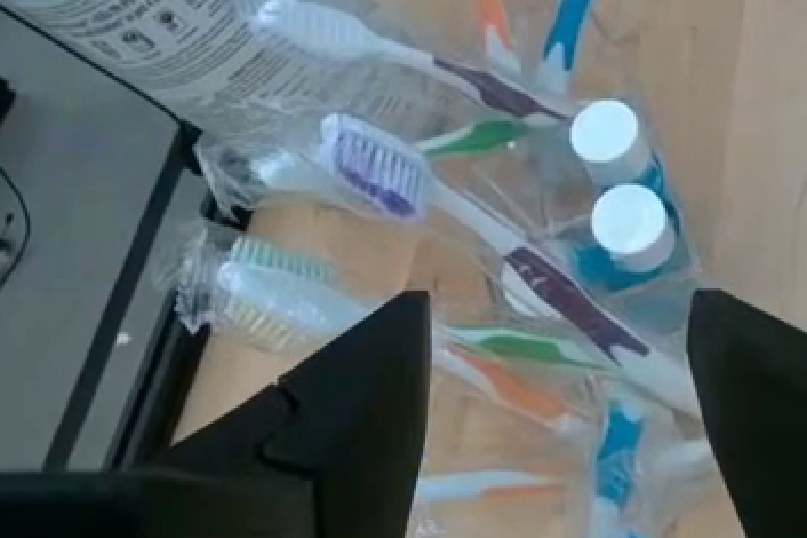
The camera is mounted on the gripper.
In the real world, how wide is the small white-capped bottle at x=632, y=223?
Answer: roughly 2.2 centimetres
